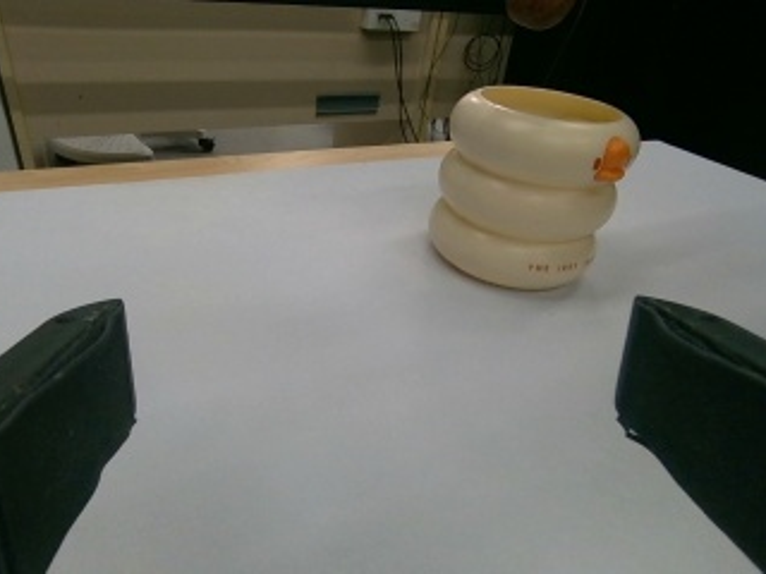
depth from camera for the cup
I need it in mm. 277 millimeters.
